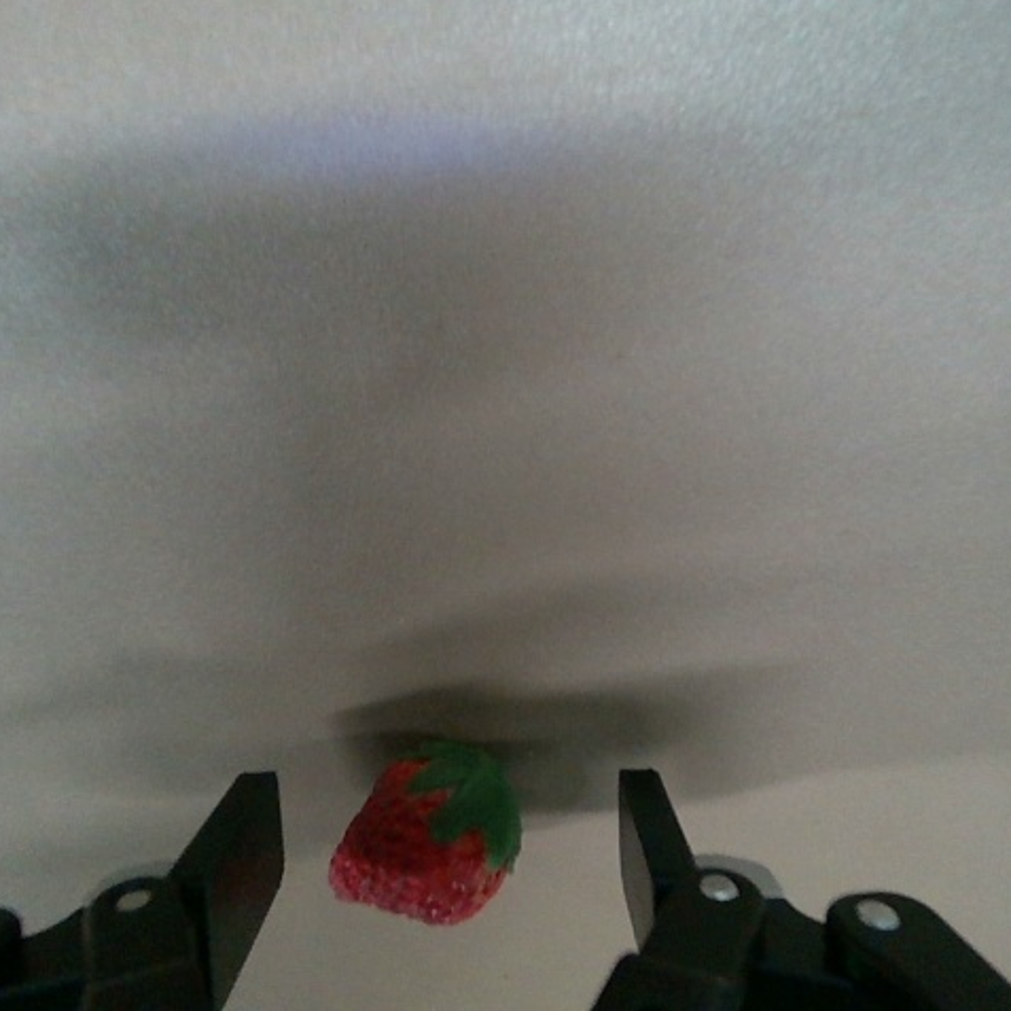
1. How much jaw opening does the small red strawberry require? Tell me briefly.
Roughly 1.2 inches.
2. How far from the camera would you say the small red strawberry is? Tell me briefly.
I'd estimate 5.7 inches.
